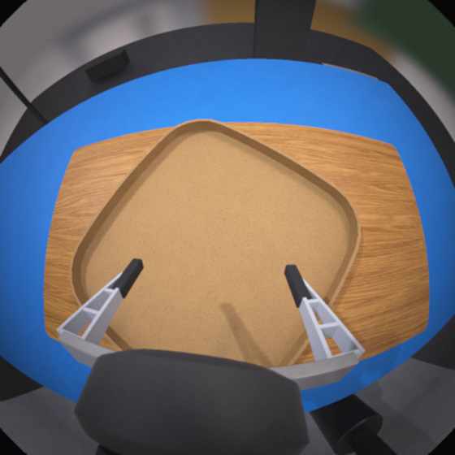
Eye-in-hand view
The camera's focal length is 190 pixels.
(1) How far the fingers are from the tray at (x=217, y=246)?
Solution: 76 millimetres
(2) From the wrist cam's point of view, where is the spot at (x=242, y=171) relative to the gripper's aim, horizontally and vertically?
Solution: right: 27 millimetres / up: 48 millimetres
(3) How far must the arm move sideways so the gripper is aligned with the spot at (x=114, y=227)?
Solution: left: 135 millimetres
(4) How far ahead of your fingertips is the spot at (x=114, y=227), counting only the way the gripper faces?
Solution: 88 millimetres
